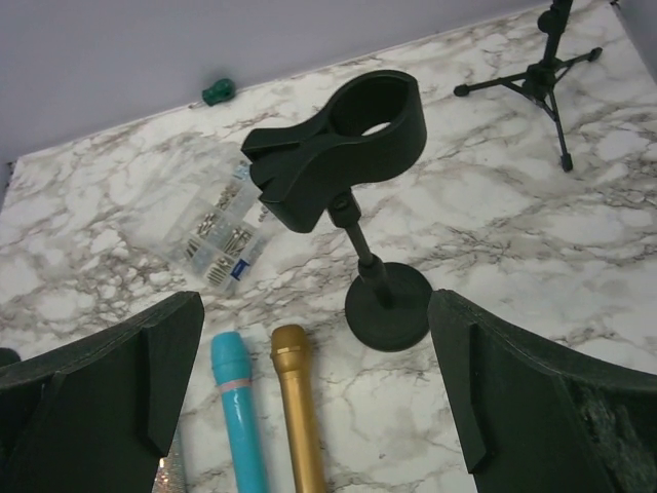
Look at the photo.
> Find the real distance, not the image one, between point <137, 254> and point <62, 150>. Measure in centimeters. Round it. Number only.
35
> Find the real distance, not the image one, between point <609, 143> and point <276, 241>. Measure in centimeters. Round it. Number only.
45
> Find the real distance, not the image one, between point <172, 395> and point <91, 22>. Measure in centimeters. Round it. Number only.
69
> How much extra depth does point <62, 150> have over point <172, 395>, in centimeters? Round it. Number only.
68
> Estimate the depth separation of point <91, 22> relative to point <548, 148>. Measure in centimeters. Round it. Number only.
8
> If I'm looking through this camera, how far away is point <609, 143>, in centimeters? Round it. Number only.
50
